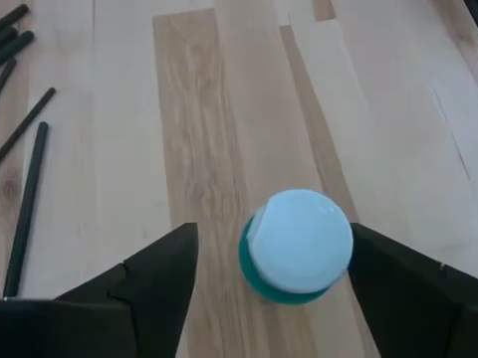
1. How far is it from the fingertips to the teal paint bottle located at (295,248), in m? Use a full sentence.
The distance separating the teal paint bottle located at (295,248) from the fingertips is 0.028 m.
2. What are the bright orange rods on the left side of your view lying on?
The rods on the left are black, not orange, and they are on a wooden surface.
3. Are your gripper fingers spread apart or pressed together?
Spread apart
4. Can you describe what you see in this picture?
A teal object with a pale blue round top sits between my two black gripper fingers over a light wooden surface, with some thin black rods at the left.
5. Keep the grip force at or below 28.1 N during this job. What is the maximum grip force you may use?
I may use at most 28.1 N of grip force.
